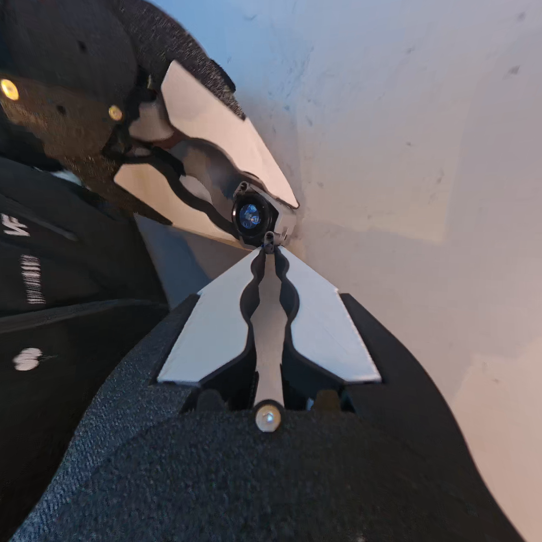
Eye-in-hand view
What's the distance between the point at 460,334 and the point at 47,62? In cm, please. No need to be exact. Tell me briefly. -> The distance from the point at 460,334 to the point at 47,62 is 24 cm.
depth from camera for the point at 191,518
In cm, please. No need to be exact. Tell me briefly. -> From the lens, the point at 191,518 is about 4 cm away.
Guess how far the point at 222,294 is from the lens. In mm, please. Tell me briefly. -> The point at 222,294 sits 94 mm from the camera.
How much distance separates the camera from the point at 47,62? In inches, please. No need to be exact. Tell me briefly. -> The point at 47,62 lies at roughly 4 in from the camera.
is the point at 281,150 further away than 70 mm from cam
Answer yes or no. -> yes
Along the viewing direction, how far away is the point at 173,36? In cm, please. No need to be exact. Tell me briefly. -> The camera sees the point at 173,36 at a depth of 10 cm.
